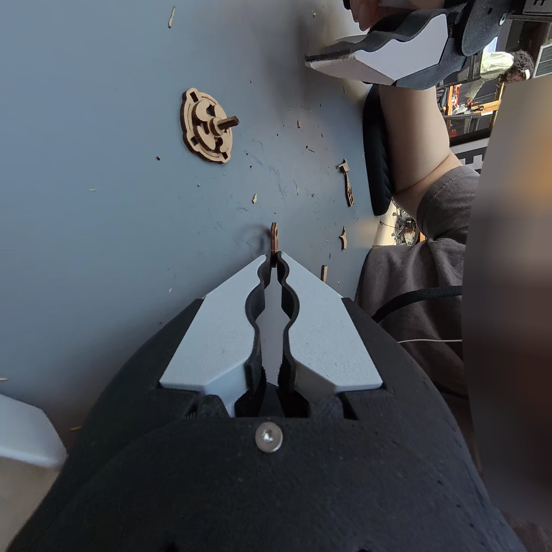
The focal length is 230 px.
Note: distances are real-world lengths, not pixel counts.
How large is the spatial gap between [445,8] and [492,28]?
4.2cm

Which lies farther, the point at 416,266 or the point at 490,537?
the point at 416,266

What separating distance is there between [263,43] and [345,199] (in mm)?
174

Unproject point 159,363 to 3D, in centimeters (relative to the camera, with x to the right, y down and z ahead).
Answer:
(-3.5, 2.7, 7.1)

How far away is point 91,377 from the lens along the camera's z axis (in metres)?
0.084

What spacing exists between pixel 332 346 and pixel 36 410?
3.60 inches

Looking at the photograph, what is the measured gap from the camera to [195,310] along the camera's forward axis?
90mm

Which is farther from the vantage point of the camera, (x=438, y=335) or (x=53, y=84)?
(x=438, y=335)

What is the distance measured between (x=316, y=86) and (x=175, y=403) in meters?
0.244

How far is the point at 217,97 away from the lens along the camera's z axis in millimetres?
117

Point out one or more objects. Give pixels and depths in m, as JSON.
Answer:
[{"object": "upright peg", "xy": [228, 123], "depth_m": 0.104}]

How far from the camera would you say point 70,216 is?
7.5 centimetres

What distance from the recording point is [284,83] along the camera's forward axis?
0.160m

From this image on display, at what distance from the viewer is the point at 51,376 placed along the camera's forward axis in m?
0.075

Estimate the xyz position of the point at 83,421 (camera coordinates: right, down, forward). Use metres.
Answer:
(-0.070, 0.053, 0.084)

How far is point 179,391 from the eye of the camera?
6.4 centimetres

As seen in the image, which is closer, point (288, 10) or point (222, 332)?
point (222, 332)

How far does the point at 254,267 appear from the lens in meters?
0.116
